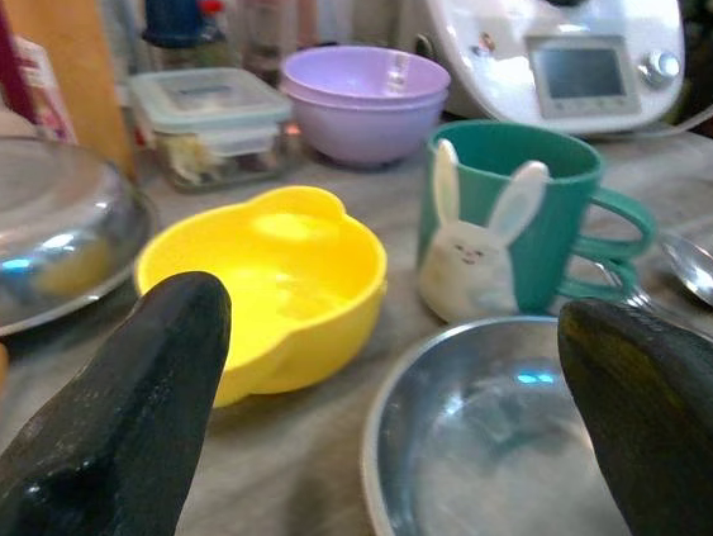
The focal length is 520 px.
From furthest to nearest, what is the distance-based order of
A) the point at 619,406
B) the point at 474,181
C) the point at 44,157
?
the point at 44,157 > the point at 474,181 > the point at 619,406

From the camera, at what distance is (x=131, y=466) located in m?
0.060

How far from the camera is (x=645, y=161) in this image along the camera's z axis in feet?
1.571

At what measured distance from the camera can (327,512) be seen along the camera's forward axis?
18.0 centimetres

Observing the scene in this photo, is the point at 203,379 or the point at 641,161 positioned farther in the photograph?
the point at 641,161

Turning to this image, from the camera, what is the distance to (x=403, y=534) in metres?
0.156

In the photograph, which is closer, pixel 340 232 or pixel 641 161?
pixel 340 232

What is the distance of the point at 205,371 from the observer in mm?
85

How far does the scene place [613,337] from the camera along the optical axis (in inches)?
3.19

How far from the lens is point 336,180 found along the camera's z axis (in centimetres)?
41.9

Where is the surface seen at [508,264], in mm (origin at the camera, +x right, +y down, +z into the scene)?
(66, -2, 225)

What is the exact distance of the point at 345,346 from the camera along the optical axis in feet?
0.670

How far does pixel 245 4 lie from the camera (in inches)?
18.34

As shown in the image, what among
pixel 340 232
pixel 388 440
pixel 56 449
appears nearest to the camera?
pixel 56 449

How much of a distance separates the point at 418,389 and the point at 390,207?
0.205m

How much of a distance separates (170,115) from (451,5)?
0.905ft

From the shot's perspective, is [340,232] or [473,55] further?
[473,55]

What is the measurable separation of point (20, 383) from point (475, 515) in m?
0.199

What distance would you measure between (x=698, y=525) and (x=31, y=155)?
0.340 metres

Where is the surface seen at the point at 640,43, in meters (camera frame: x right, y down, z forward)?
(0.286, -0.226, 0.516)

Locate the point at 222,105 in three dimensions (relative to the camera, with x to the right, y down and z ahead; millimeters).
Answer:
(-100, -121, 386)

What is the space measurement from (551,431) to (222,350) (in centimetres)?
16.0

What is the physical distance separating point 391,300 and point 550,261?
0.089 metres
